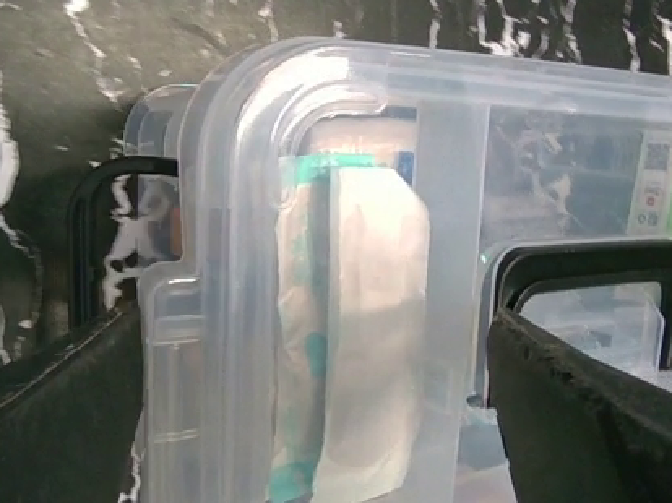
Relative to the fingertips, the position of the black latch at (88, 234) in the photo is higher.
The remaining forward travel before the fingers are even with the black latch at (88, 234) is 0.070 metres.
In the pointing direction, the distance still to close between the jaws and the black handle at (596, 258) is 0.021 metres.
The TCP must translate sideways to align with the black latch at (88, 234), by 0.086 metres to the left.
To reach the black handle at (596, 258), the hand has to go right.
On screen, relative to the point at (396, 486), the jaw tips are higher.
